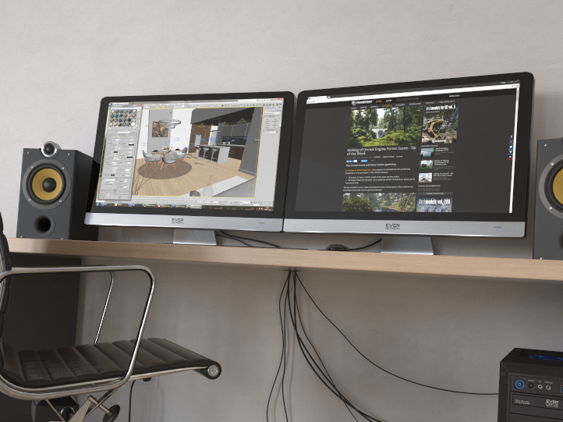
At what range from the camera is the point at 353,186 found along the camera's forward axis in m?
2.08

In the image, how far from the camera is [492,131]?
1.93m

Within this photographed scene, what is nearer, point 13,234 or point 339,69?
point 339,69

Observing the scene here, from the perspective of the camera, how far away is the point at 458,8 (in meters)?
2.18

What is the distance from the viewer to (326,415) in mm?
2181

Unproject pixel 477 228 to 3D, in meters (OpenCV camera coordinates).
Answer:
(0.53, 0.05, 1.89)

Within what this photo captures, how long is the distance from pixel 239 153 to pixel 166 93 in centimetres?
47

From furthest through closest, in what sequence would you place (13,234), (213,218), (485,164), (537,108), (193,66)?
1. (13,234)
2. (193,66)
3. (213,218)
4. (537,108)
5. (485,164)

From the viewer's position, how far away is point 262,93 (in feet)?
7.48

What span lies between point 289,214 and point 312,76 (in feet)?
1.64

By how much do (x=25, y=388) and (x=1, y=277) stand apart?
242mm

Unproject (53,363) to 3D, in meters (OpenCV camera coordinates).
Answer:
(-0.55, 0.37, 1.65)

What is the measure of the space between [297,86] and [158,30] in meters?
0.62

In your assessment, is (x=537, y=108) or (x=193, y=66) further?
(x=193, y=66)

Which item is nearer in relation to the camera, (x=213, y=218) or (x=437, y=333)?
(x=437, y=333)

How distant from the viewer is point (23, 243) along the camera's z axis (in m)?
1.97

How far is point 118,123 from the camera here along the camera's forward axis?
2.42 meters

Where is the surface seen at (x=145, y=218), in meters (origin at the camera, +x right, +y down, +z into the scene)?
(-0.46, 0.02, 2.31)

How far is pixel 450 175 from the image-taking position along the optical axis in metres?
1.96

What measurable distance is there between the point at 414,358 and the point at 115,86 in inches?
58.6

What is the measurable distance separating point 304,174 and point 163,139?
0.52m

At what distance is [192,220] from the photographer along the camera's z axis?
2.26 metres

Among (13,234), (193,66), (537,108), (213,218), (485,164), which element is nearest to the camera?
(485,164)
